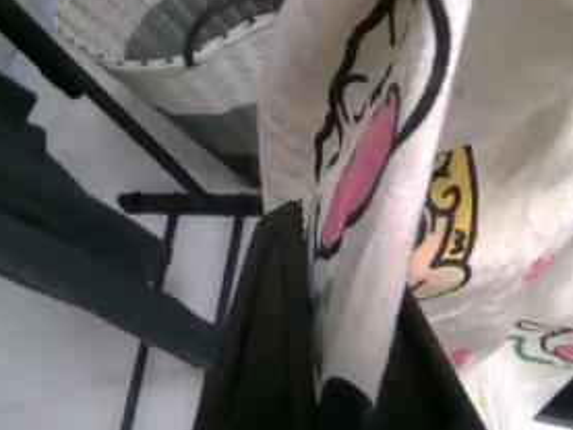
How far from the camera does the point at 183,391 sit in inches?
46.82

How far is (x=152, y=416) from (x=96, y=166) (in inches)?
22.30

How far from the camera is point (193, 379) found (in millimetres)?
1193

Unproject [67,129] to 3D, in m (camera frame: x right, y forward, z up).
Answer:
(-0.503, 1.529, 0.196)

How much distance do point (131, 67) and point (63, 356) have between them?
68.2 centimetres

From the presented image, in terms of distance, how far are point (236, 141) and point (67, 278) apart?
457 mm

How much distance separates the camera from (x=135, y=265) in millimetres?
894

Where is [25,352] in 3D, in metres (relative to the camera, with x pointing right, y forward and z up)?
(-0.529, 1.330, -0.281)

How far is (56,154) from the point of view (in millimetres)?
1497

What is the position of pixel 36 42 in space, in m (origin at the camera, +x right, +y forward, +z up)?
(-0.308, 0.821, 0.212)

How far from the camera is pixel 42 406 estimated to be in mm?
1271

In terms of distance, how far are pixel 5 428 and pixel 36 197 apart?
0.772 m

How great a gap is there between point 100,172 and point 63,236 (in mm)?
724

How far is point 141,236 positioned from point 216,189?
1.393ft

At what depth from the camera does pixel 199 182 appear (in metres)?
1.344

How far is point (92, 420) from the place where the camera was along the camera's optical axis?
1227 mm

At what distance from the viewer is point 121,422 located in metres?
1.205

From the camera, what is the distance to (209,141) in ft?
3.579
